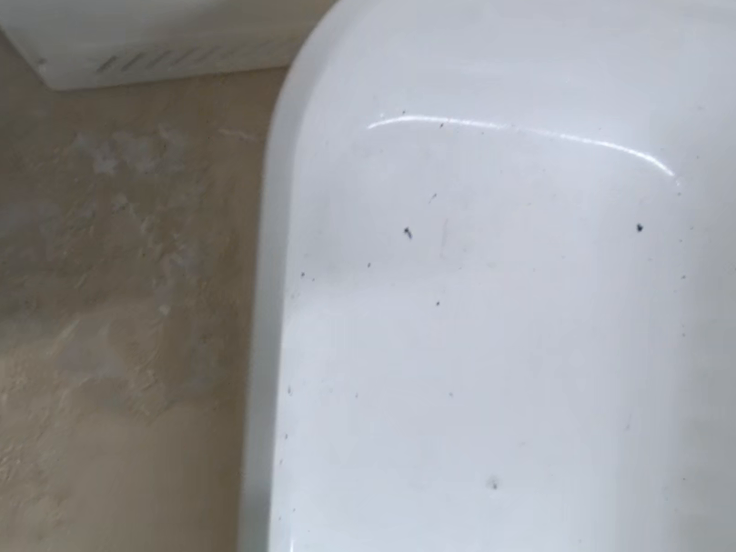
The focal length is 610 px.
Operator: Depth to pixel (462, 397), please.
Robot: ~19.1 centimeters
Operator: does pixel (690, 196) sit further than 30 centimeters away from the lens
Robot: no
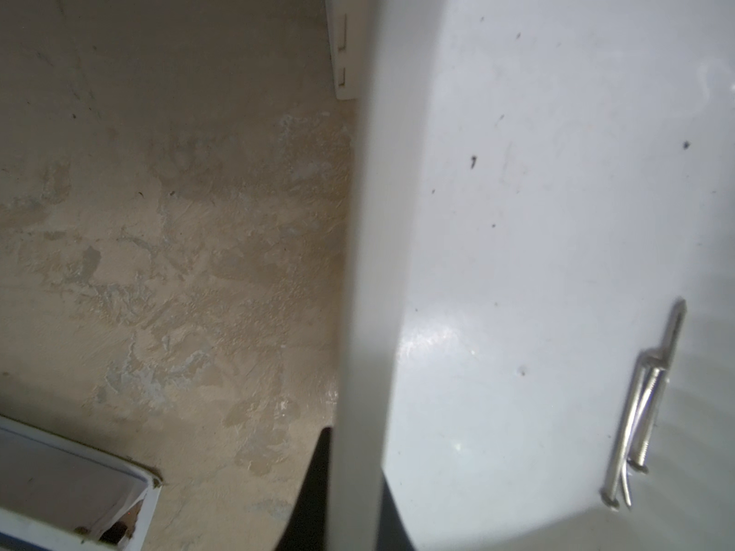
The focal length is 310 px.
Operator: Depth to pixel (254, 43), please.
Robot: ~14.7 centimeters
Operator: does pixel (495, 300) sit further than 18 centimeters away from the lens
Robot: no
